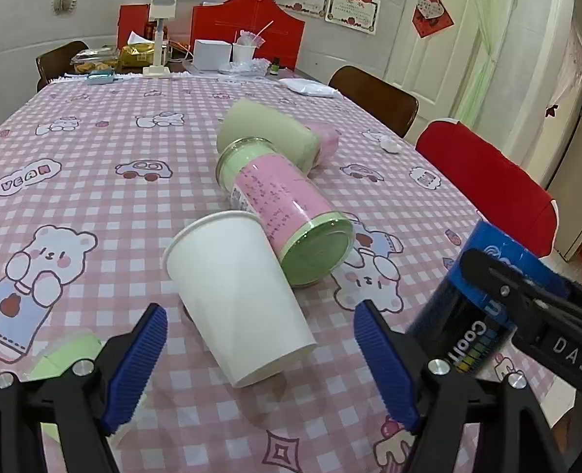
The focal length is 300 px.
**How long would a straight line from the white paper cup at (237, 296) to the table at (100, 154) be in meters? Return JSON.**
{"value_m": 0.294}

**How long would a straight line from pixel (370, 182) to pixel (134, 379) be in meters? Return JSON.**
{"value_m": 0.398}

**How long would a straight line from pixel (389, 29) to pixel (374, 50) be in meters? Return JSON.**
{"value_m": 0.156}

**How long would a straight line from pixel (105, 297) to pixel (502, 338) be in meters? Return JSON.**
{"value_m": 0.251}

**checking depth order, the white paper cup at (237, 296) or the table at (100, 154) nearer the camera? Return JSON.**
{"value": "white paper cup"}

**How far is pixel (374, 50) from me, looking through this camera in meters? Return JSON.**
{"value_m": 1.289}

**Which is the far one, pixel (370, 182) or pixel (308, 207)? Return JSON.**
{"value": "pixel (370, 182)"}

